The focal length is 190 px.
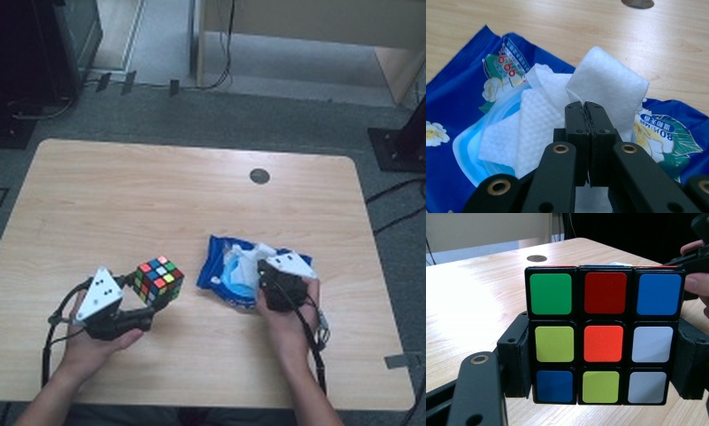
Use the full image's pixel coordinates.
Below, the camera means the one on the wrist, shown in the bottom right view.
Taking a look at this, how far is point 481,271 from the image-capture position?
0.402m

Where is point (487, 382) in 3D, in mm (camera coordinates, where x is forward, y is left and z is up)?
(60, 24, -19)

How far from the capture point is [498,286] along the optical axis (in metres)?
0.354

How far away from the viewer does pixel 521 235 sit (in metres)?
1.758

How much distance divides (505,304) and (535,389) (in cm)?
23.9

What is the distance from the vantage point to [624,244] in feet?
3.721

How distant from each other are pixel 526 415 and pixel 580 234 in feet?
4.484

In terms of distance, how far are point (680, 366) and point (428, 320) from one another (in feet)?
0.995

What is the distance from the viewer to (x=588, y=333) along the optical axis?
81 mm

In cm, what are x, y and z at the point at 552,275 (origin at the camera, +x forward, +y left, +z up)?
(7.7, 0.6, 1.7)

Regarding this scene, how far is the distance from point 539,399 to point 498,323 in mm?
200

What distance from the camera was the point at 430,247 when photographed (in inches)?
51.47

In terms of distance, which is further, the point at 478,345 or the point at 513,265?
the point at 513,265

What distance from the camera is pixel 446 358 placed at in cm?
21.6

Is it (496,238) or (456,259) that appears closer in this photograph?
(456,259)

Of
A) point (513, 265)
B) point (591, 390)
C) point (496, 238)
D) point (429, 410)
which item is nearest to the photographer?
point (429, 410)

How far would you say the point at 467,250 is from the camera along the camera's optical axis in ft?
4.939
